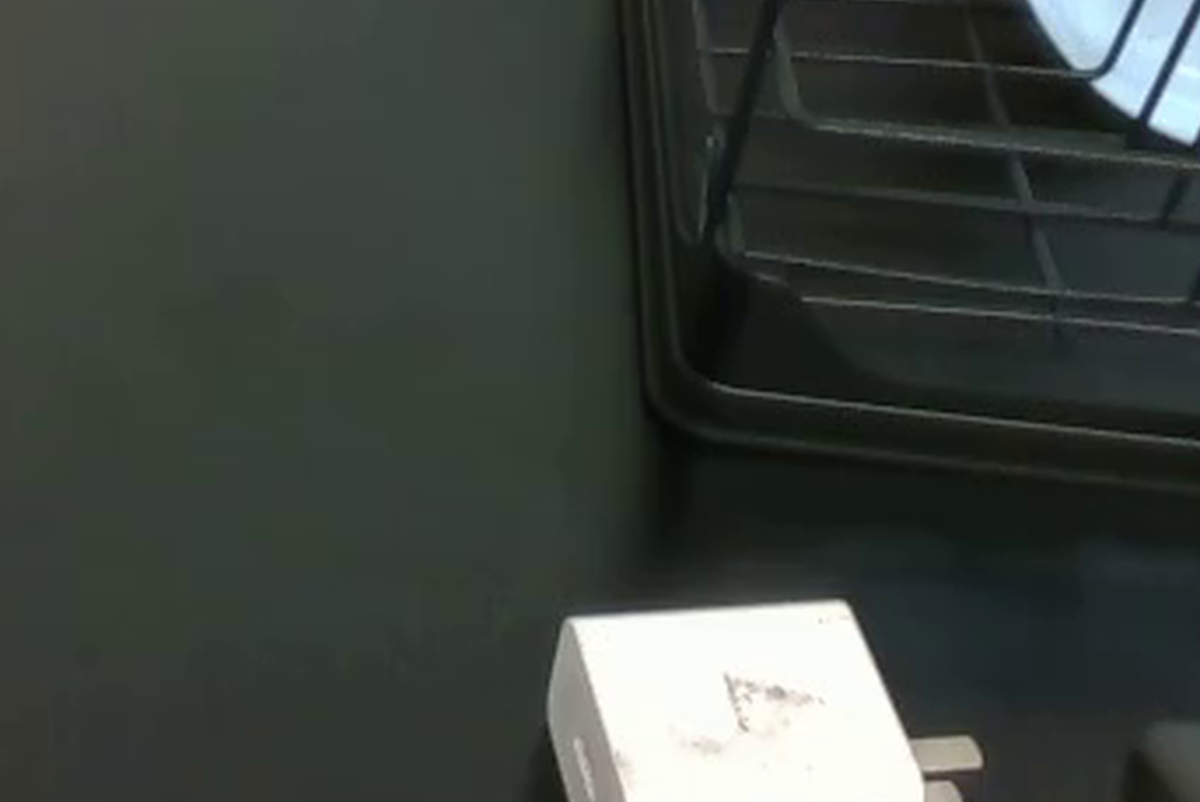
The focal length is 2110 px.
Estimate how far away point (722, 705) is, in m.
0.365
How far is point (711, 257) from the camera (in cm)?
45.9
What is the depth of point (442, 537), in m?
0.433
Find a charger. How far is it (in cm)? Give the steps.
Pixel: (736, 754)
Endpoints: (562, 767), (907, 738)
Apparent size = √((907 − 562)² + (767 − 738)²) = 346 px
True size ≈ 6.0 cm
Distance from the camera = focal length × true size ÷ apparent size = 2110 × 6.0 ÷ 346 = 36.6 cm
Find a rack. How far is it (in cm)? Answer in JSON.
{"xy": [914, 253], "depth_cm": 50.1}
